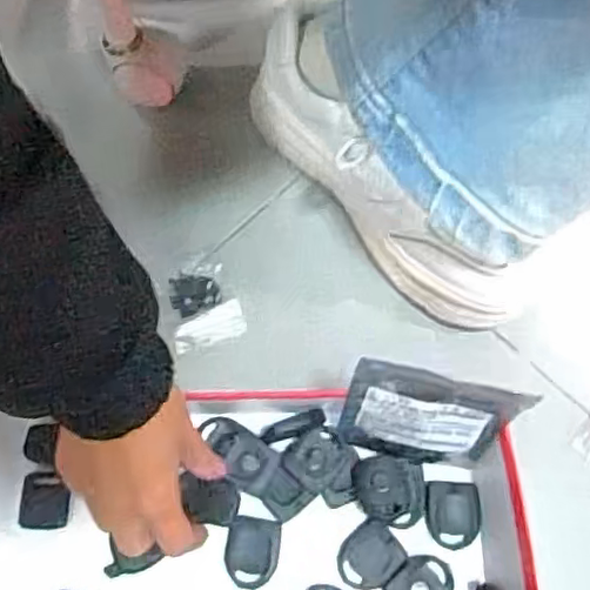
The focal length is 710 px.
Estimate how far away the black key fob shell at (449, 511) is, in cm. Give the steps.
Opposite edges: (453, 481), (453, 550)
Real span: about 4.2 cm
Span in the image = 550 - 481 = 69 px
Depth = focal length * real span / span in the image = 710 * 4.2 / 69 = 43.2 cm
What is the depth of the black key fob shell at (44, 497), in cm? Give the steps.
Opposite edges: (43, 471), (43, 531)
Real span: about 3.6 cm
Span in the image = 531 - 471 = 60 px
Depth = focal length * real span / span in the image = 710 * 3.6 / 60 = 42.6 cm
